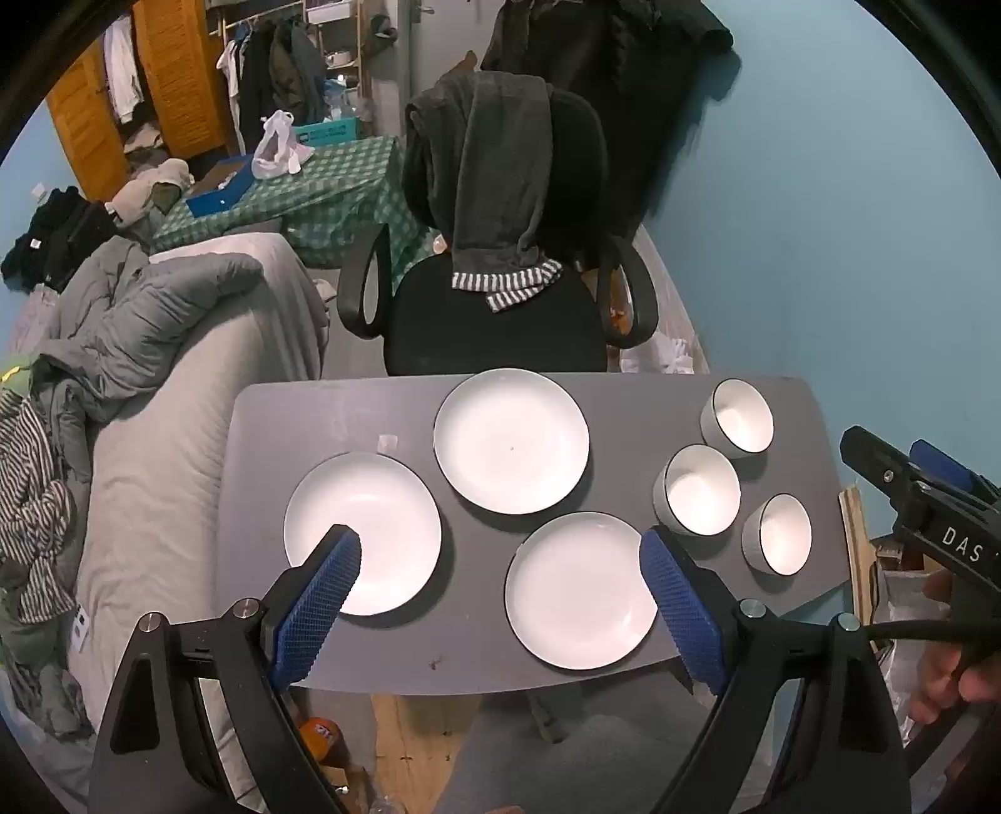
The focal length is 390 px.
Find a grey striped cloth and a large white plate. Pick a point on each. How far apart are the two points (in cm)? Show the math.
Grey striped cloth: pixel (505, 289), depth: about 78.5 cm
Large white plate: pixel (512, 442), depth: about 42.3 cm
Difference across the image: about 30.4 cm
Depth difference = 78.5 - 42.3 = 36.2 cm
Total distance = sqrt(difference across the image^2 + depth difference^2) = sqrt(30.4^2 + 36.2^2) = 47.3 cm
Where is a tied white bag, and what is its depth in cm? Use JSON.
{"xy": [279, 154], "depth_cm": 106.4}
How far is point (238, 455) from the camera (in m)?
0.389
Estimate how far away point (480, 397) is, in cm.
42.8
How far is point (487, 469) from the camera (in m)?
0.408
